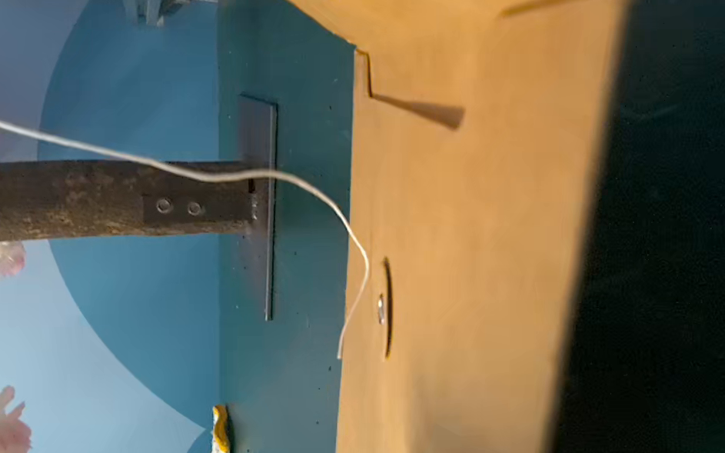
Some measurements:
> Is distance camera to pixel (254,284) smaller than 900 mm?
Yes.
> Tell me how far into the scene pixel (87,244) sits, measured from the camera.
641 mm.
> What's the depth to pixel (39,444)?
667 mm.
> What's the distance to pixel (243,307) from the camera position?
499 mm.
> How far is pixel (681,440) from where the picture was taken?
85 mm.
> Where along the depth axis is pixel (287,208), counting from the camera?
337 mm.
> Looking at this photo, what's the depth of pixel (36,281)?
630 mm.
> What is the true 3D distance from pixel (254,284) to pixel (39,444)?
464 mm.
